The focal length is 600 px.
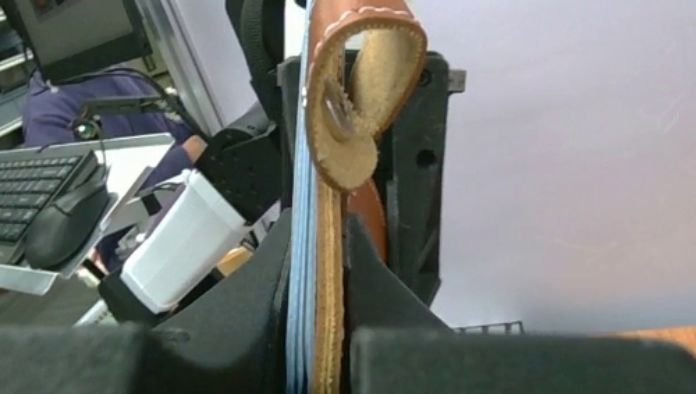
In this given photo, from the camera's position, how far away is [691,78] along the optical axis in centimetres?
59.5

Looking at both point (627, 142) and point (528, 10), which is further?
point (627, 142)

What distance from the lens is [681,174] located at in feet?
2.108

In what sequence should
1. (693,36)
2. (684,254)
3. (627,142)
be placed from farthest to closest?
(684,254), (627,142), (693,36)

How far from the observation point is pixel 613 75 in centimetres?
61.3

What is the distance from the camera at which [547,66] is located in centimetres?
62.4

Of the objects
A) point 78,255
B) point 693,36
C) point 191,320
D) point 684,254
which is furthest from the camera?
point 684,254

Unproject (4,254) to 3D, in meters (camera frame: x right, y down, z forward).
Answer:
(-0.334, 0.055, 0.585)

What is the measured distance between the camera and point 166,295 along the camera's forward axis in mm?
457

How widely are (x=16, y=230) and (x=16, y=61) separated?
4146 mm

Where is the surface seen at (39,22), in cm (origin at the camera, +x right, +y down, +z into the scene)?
(-36.9, -20.8, 69.8)

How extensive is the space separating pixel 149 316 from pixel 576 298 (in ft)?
1.683

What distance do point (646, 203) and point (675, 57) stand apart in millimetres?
167

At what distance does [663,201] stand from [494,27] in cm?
27.0

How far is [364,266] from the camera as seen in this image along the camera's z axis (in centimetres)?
10.6

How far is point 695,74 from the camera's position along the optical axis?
0.592m

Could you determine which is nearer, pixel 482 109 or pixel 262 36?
pixel 262 36

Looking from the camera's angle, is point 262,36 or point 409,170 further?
point 262,36

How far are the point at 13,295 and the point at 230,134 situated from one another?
3845mm

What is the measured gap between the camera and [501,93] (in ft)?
2.135

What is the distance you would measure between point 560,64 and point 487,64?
7.5 centimetres

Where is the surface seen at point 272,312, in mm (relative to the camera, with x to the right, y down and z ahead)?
(-11, 17, 90)

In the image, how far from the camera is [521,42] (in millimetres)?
620
